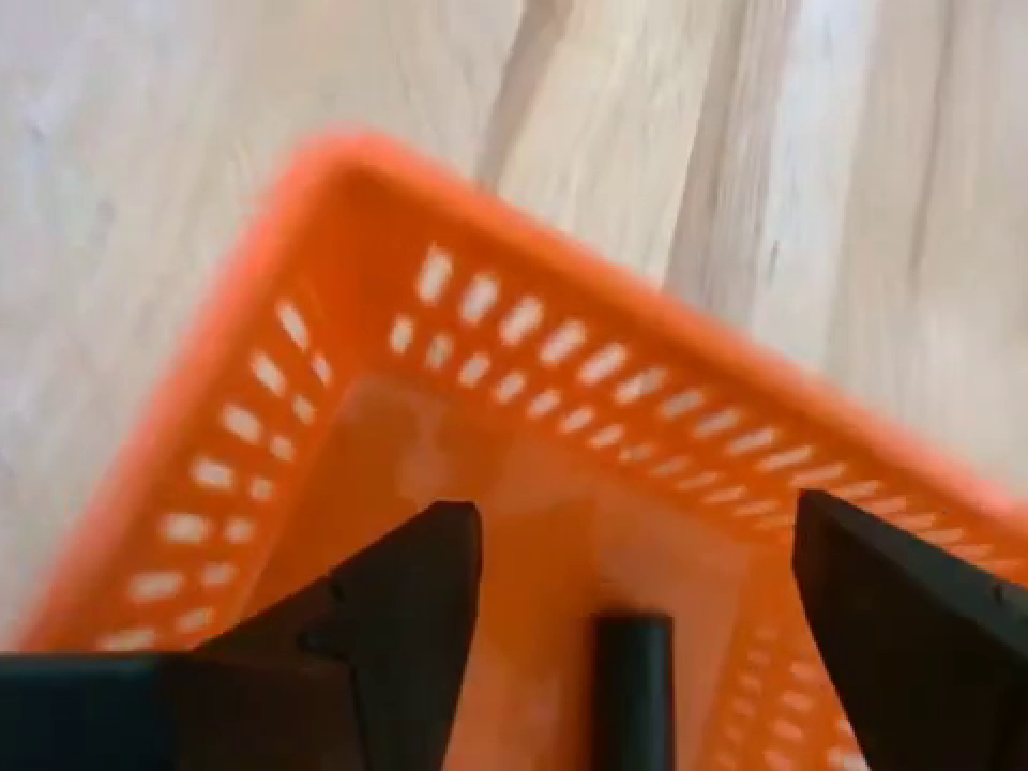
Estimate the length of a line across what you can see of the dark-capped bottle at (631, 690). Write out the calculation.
True size: about 1.6 cm
Edges: (592, 690), (673, 690)
Apparent size = 673 - 592 = 81 px
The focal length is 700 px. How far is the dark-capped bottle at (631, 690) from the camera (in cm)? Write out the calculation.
Distance = focal length * true size / apparent size = 700 * 1.6 / 81 = 13.8 cm
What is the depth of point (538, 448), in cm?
14.1
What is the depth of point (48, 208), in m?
0.12
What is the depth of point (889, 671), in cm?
7.9
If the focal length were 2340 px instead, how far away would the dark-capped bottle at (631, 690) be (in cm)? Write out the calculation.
Distance = focal length * true size / apparent size = 2340 * 1.6 / 81 = 46.2 cm
